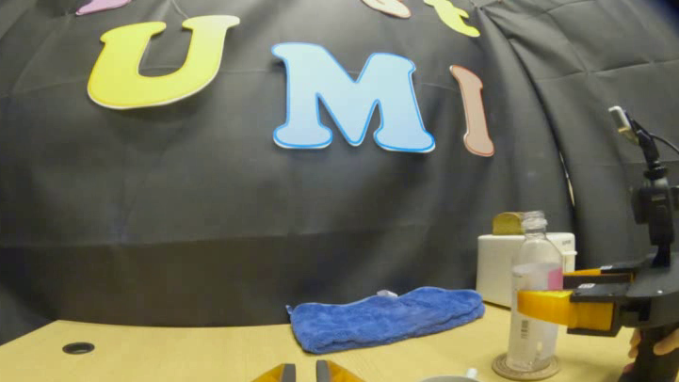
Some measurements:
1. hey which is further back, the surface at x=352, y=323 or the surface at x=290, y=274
surface at x=290, y=274
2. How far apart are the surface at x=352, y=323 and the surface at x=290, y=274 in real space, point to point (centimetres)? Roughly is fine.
17
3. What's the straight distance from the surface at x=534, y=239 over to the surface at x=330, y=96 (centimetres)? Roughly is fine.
52
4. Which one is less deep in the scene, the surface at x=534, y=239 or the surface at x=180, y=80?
surface at x=534, y=239
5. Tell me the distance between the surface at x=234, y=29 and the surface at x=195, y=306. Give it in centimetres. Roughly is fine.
72
